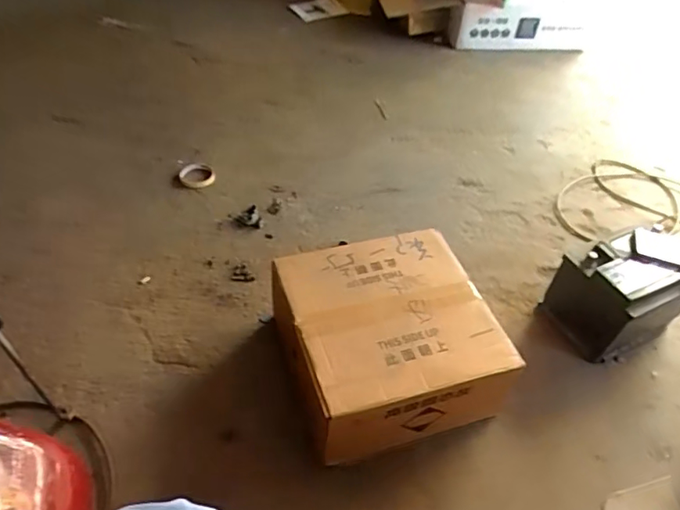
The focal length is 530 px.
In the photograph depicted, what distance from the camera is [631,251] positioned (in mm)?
954

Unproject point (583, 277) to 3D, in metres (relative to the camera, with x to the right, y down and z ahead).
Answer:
(0.440, 0.041, 0.964)

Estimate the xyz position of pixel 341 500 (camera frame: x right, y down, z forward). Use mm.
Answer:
(2, 385, 837)

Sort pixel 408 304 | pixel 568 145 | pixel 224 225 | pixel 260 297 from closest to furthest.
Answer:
1. pixel 408 304
2. pixel 260 297
3. pixel 224 225
4. pixel 568 145

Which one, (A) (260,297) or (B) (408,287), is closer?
(B) (408,287)

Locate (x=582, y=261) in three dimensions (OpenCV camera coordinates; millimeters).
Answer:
(438, 12, 963)

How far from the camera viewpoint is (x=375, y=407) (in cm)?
76.7

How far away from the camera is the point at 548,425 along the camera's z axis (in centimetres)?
93.5

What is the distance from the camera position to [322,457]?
33.27 inches

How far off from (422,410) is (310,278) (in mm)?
282

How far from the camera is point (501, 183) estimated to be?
1.42 metres

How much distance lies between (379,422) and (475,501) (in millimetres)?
201

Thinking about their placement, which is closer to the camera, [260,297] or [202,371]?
[202,371]

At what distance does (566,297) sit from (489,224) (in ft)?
0.89

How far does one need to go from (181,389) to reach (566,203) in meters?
0.98

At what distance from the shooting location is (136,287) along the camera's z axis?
1126 mm

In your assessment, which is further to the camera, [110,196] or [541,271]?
[110,196]

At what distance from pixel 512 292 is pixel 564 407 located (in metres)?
0.26

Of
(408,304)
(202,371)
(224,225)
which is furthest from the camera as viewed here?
(224,225)

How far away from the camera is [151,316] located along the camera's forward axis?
1072mm

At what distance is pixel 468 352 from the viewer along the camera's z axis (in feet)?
2.72

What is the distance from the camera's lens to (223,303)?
3.584 feet

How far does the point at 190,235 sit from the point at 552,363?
2.713 ft
